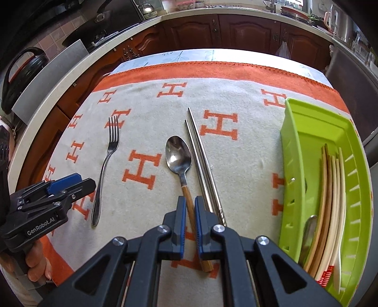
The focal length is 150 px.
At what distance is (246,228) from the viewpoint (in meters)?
0.121

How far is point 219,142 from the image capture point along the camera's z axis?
0.547 feet

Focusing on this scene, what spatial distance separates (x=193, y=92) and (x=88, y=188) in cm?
21.0

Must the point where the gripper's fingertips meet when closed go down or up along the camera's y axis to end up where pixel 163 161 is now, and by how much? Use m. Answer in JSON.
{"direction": "up", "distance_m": 0.038}

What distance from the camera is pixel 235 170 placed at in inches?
5.84

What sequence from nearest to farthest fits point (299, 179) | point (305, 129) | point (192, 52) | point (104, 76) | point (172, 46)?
point (299, 179) < point (305, 129) < point (192, 52) < point (104, 76) < point (172, 46)

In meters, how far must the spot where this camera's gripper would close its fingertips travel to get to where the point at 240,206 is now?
0.049

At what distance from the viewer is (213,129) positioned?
0.581ft

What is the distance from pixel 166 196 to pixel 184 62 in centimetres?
29.3

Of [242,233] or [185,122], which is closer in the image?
[242,233]

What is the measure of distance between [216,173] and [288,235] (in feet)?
0.318

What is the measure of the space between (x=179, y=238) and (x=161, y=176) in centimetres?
9.6

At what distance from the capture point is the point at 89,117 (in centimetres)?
25.7

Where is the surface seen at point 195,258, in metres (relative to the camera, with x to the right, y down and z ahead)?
(0.006, 0.091, 0.117)

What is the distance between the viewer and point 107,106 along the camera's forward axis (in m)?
0.256

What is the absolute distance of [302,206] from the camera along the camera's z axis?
0.251 feet

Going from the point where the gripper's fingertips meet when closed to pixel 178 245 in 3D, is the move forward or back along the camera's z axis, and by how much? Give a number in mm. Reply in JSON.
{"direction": "back", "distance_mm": 60}

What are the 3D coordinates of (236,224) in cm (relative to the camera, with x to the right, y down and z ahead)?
(4.6, 5.8, 12.4)

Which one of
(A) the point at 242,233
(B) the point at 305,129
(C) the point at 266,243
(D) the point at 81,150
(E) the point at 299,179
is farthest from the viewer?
(D) the point at 81,150

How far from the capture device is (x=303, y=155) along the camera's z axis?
0.136 meters

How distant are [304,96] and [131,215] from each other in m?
0.327

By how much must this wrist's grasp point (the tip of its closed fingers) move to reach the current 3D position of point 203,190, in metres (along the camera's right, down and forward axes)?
(0.013, -0.010, 0.014)

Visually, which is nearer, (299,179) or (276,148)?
(299,179)

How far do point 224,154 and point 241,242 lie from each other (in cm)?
10.8

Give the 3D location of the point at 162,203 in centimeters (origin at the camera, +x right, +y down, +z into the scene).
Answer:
(-2.9, 4.3, 14.7)

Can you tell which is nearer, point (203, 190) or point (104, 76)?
point (203, 190)

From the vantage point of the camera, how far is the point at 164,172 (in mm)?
163
